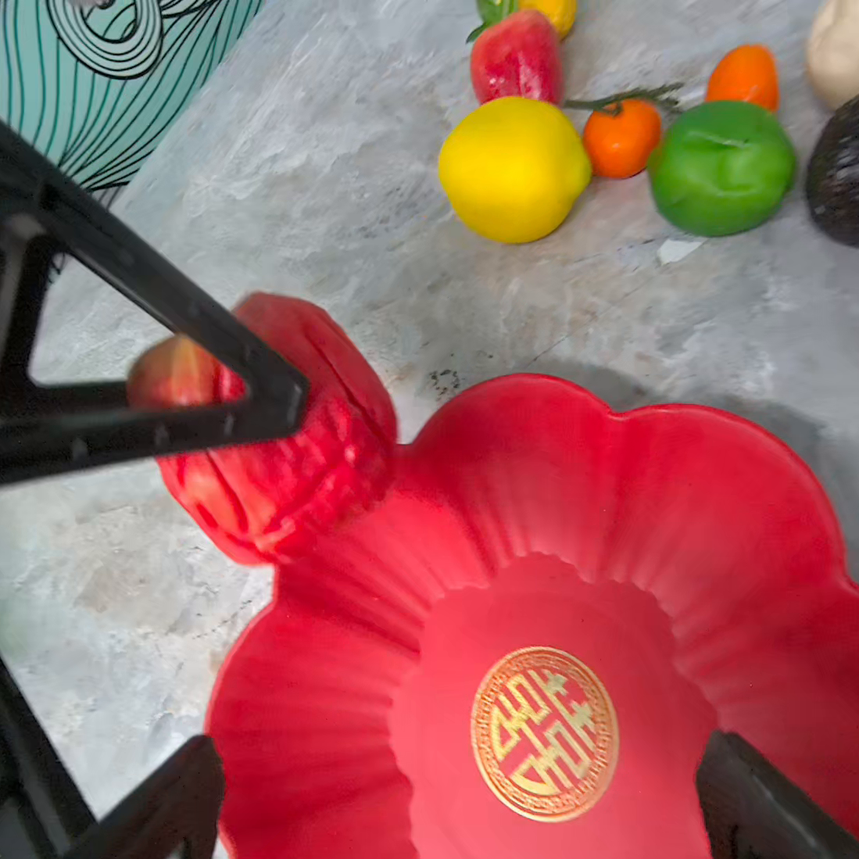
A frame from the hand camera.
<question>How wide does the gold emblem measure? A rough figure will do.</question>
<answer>6cm.</answer>
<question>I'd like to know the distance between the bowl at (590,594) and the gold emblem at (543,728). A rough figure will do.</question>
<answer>5cm.</answer>
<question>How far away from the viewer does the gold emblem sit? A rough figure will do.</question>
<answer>21cm.</answer>
